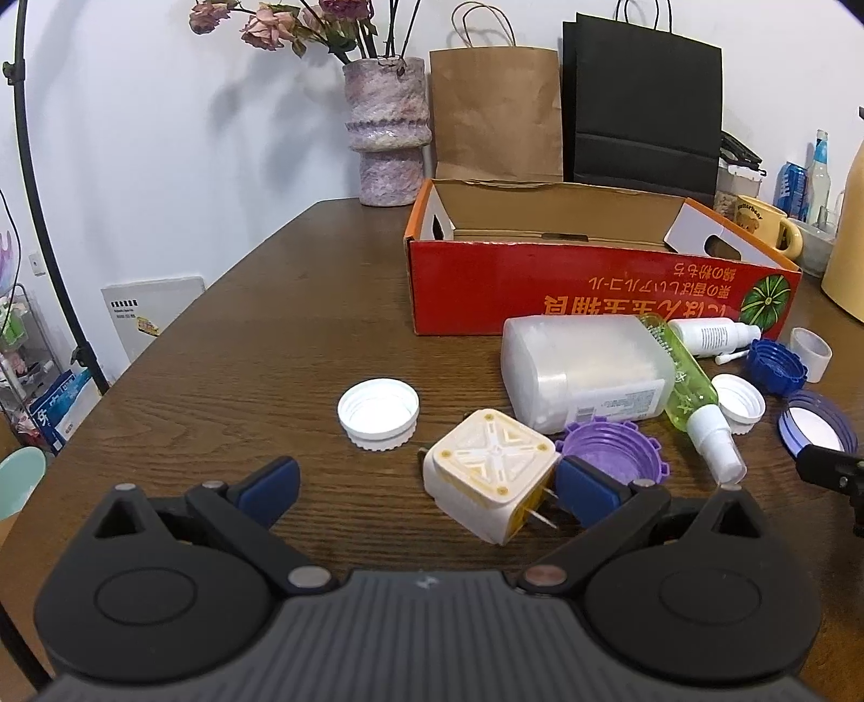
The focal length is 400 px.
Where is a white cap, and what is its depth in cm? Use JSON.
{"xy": [377, 413], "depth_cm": 20.0}
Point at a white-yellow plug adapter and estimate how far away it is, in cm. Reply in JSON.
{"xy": [488, 477], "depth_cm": 14.5}
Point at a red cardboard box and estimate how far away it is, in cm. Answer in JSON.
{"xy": [594, 291], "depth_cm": 25.2}
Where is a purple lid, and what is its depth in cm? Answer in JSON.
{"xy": [613, 451], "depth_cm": 17.0}
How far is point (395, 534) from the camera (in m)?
0.16
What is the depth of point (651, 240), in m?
0.44
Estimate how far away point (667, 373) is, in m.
0.18
